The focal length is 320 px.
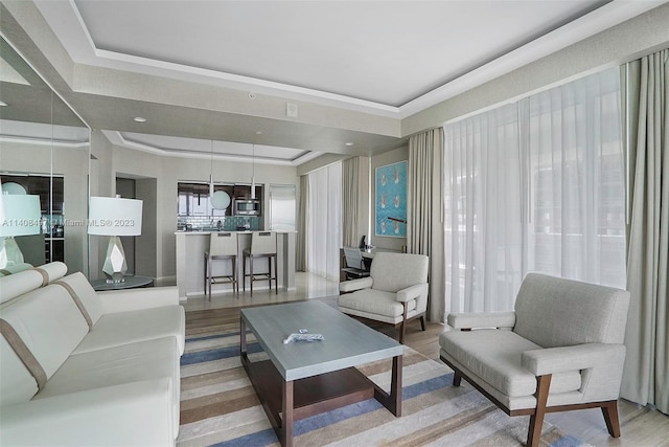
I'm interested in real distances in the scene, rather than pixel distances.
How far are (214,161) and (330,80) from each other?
469 centimetres

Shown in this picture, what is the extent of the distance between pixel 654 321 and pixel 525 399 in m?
1.25

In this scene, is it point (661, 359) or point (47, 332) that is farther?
point (661, 359)

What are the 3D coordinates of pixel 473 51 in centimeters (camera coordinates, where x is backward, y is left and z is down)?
(-286, -123, -152)

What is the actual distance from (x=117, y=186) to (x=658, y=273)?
27.1ft

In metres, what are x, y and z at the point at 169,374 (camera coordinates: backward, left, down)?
(-1.65, 0.84, 0.77)

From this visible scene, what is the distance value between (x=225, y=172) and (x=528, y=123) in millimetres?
6131

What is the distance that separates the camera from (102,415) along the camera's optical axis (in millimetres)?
1158

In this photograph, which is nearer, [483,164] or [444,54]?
[444,54]

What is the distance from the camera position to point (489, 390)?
1.83m

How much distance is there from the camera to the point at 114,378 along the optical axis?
1575 millimetres

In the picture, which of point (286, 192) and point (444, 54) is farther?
point (286, 192)

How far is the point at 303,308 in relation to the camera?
9.39 feet

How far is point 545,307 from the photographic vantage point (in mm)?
2201

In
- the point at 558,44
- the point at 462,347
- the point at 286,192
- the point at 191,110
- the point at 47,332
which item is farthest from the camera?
the point at 286,192

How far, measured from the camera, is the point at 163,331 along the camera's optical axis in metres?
2.22

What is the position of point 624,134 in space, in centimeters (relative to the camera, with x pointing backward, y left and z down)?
(-234, -211, -65)

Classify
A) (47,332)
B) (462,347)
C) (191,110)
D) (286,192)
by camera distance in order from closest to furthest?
(47,332), (462,347), (191,110), (286,192)

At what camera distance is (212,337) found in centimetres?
331

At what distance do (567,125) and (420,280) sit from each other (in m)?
1.98

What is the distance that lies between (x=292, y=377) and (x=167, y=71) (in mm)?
2967

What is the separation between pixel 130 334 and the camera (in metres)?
2.16

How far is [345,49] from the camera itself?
2.81m
